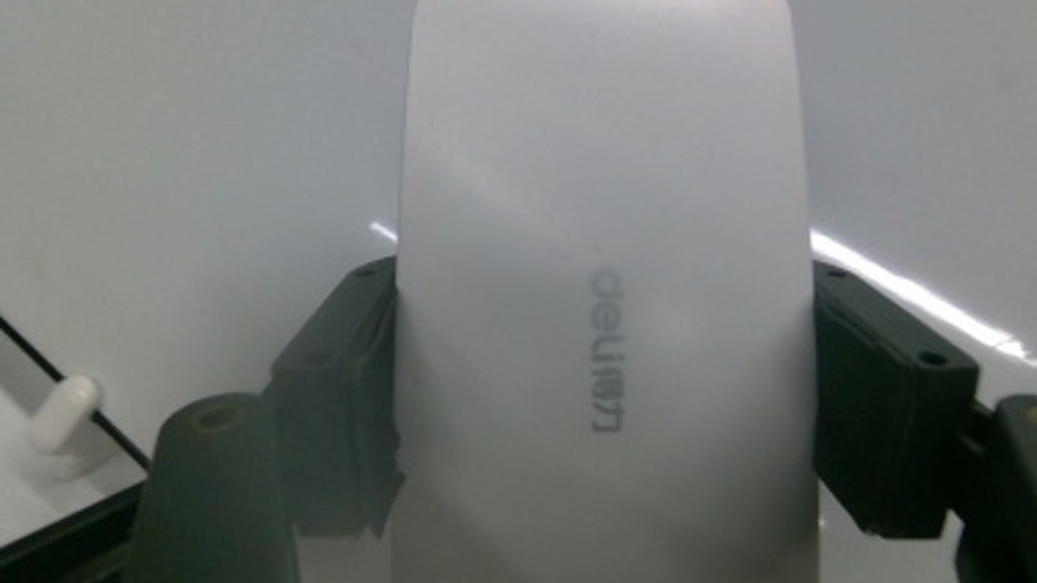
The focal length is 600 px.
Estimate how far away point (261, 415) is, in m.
0.062
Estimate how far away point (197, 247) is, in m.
0.168
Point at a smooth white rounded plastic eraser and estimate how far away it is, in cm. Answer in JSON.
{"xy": [67, 407], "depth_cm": 16.3}
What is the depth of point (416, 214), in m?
0.085
